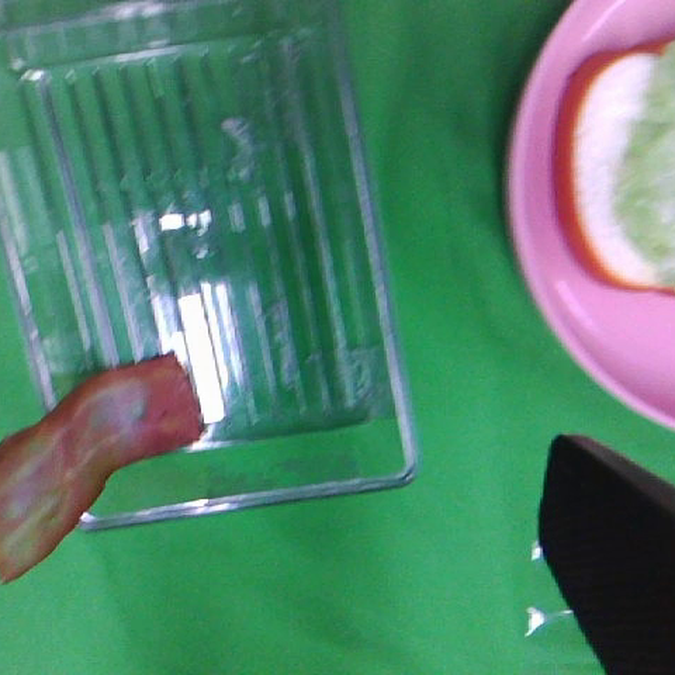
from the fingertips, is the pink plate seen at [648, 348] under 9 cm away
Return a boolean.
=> false
